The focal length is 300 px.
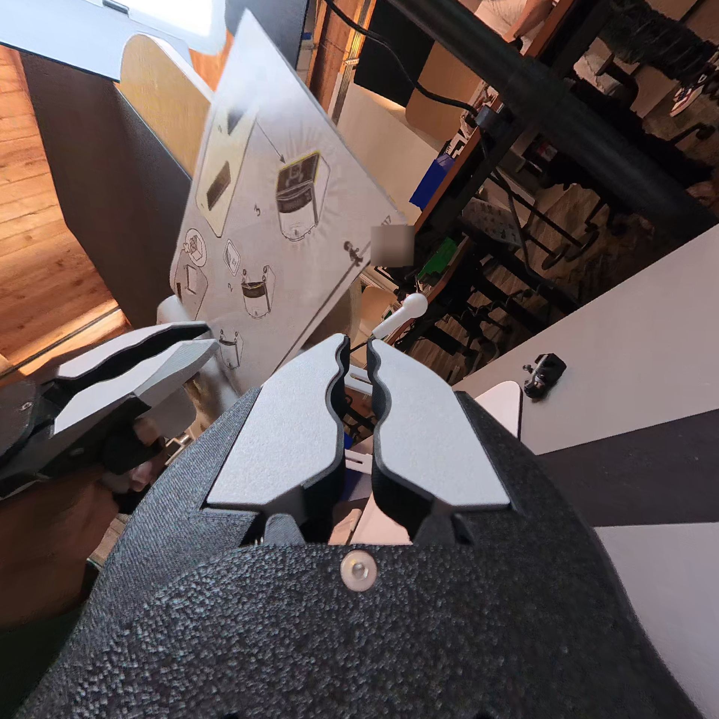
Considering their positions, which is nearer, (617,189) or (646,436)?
(646,436)

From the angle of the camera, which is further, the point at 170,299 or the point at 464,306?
the point at 464,306

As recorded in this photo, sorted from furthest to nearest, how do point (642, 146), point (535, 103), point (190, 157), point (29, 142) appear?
1. point (29, 142)
2. point (642, 146)
3. point (535, 103)
4. point (190, 157)

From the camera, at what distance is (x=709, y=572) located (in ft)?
0.32

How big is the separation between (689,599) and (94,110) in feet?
1.45

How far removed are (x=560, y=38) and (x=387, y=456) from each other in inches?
56.09

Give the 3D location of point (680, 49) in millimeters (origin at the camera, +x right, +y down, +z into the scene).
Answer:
(1477, -1425, 1388)

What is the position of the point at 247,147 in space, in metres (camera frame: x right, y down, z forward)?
(-0.054, -0.102, 0.145)

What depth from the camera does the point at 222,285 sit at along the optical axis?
18.4 centimetres

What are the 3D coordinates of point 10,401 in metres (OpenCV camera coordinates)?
(-0.204, 0.025, 0.176)

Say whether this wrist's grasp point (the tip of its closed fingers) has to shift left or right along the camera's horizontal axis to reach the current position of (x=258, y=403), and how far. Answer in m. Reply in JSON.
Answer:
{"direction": "left", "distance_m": 0.030}

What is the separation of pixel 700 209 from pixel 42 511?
476mm

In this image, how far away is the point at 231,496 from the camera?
0.213ft

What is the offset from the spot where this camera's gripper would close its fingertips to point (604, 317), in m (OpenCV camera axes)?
(0.184, -0.023, 0.082)

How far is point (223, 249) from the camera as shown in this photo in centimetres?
17.6

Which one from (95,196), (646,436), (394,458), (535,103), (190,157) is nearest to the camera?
(394,458)

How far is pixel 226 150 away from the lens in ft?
0.51

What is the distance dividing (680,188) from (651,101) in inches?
156.81

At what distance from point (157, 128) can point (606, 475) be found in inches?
12.79

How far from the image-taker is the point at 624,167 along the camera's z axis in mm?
218

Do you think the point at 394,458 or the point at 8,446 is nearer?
the point at 394,458

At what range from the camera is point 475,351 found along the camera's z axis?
7.976 ft

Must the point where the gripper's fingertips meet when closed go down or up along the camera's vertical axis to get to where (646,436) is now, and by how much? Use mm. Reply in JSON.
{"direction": "down", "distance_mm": 44}

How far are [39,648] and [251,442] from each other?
0.25 m

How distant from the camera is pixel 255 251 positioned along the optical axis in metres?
0.16

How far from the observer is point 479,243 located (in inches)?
64.42

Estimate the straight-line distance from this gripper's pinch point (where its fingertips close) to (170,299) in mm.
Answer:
180
